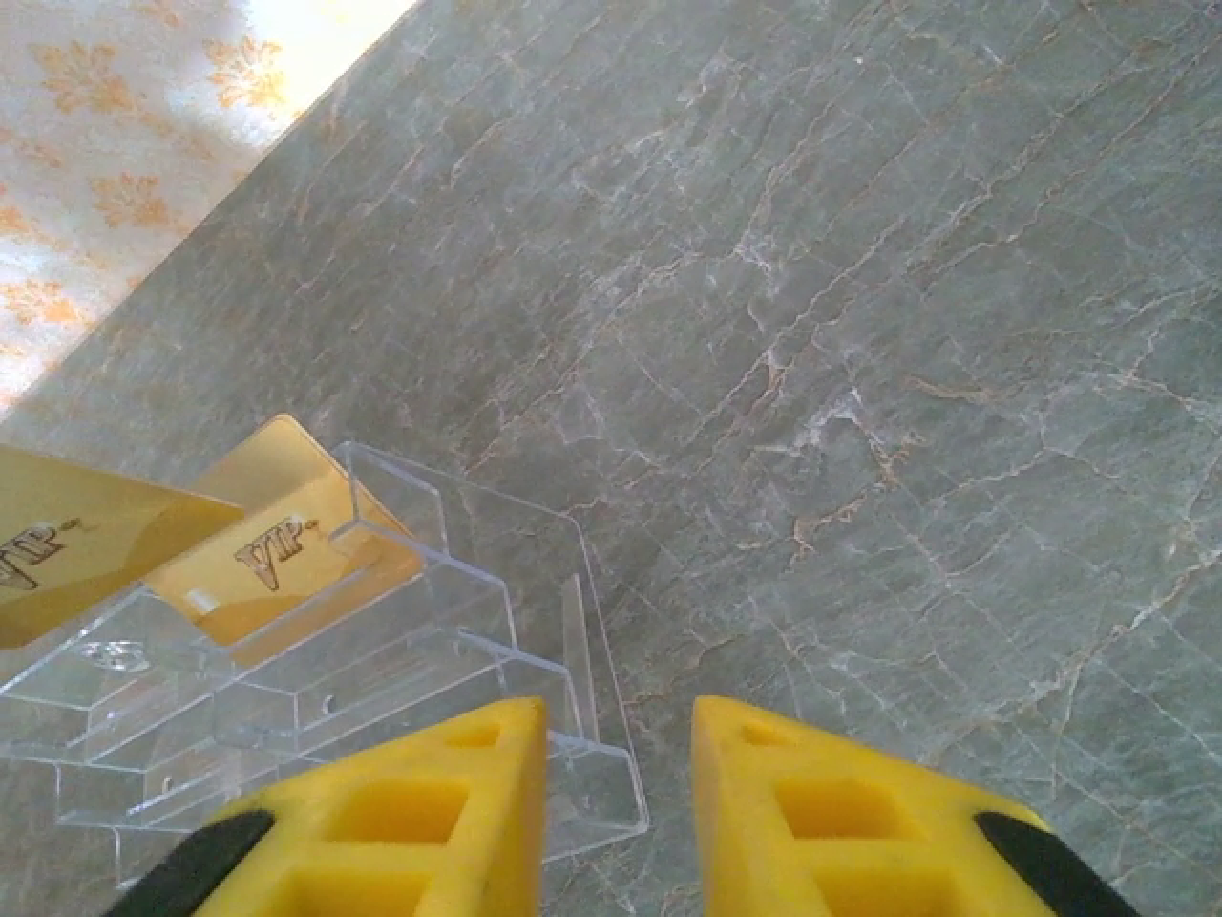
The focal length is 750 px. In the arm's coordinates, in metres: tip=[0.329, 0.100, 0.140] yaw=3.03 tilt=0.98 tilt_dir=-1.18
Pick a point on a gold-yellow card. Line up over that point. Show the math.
Gold-yellow card: at (83, 530)
Where the gripper would land: (907, 734)
Error right in the image ≈ -0.130 m
Error up in the image ≈ 0.042 m
Image right, in the arm's axes = (cos(yaw), sin(yaw)) = (cos(3.03), sin(3.03)) = (-0.994, 0.111)
Image up, in the arm's axes = (-sin(yaw), cos(yaw)) = (-0.111, -0.994)
Move = error right · image right + error up · image up = -0.130 · (-0.994, 0.111) + 0.042 · (-0.111, -0.994) = (0.125, -0.056) m
Goal = tip + move = (0.329, 0.100) + (0.125, -0.056) = (0.454, 0.044) m
Distance to move = √(0.125² + (-0.056)²) = 0.137 m
Lined up to begin with (within 0.02 m)? 0.137 ≥ 0.02, so no
